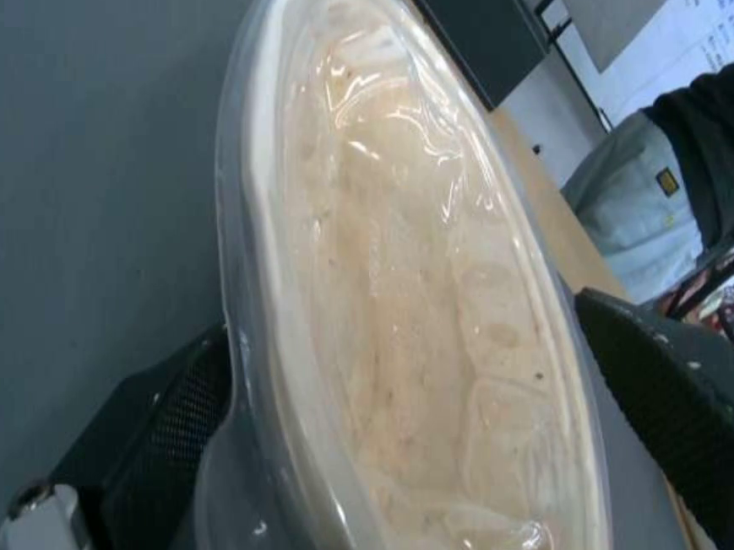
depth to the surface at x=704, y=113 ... 95.2 cm
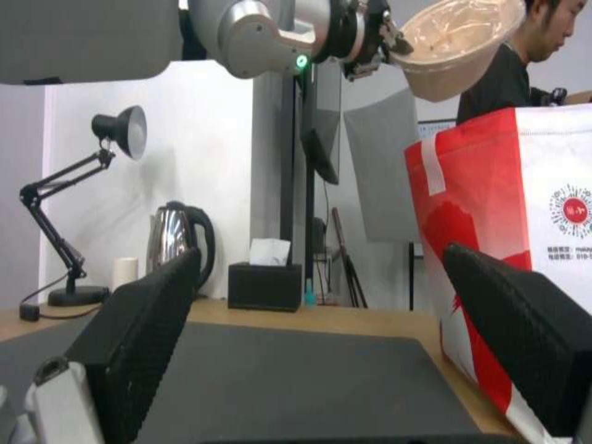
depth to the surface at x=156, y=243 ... 89.5 cm
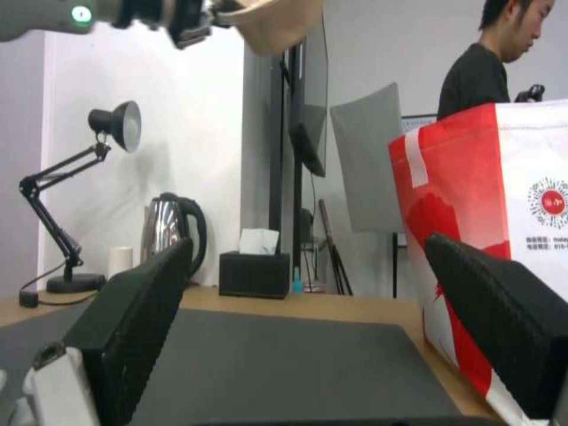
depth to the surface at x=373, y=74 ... 320.6 cm
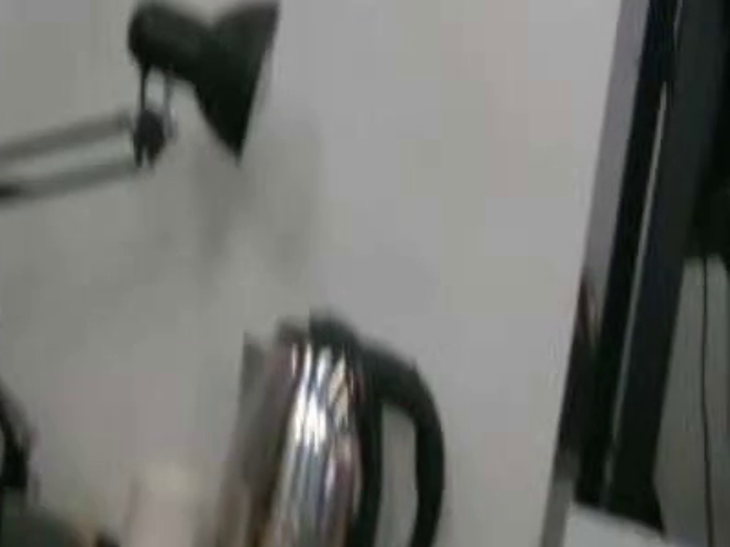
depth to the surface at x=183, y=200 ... 98.5 cm
